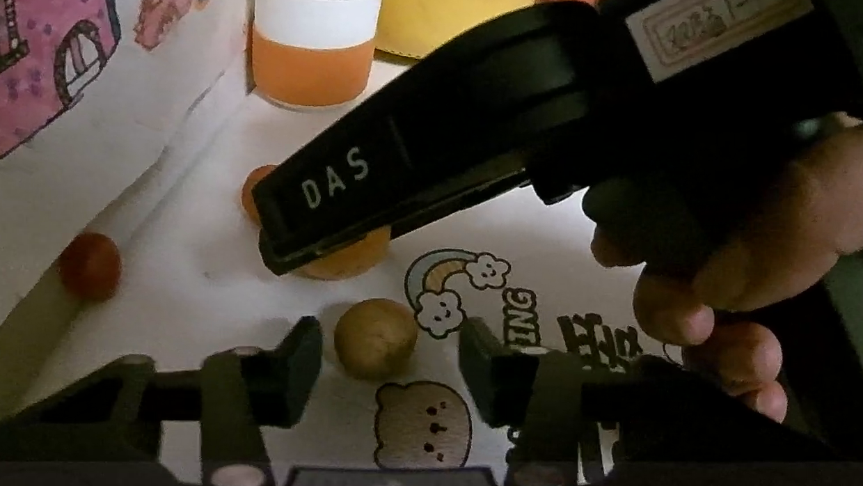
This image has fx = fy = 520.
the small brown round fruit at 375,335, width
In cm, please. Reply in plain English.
The physical width of the small brown round fruit at 375,335 comes out to 2.7 centimetres.

